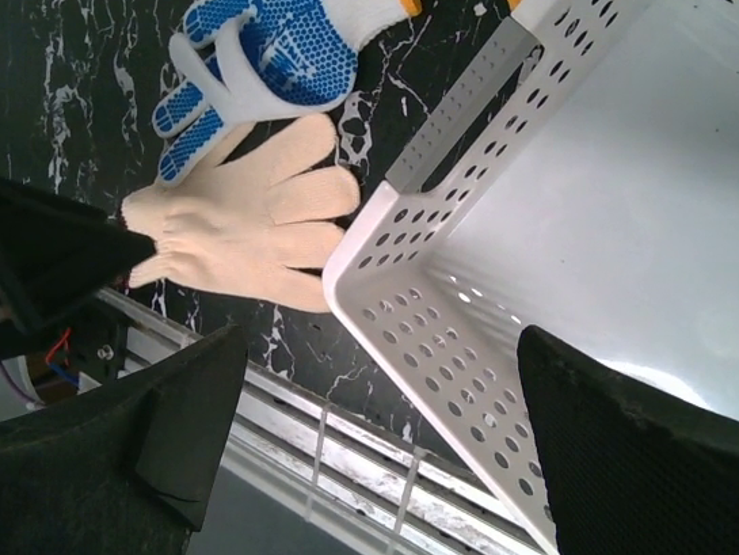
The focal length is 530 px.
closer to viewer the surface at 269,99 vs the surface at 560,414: The surface at 560,414.
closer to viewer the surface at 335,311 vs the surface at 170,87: The surface at 335,311.
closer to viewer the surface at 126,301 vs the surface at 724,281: The surface at 724,281.
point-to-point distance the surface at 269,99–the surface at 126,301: 9.3 inches.
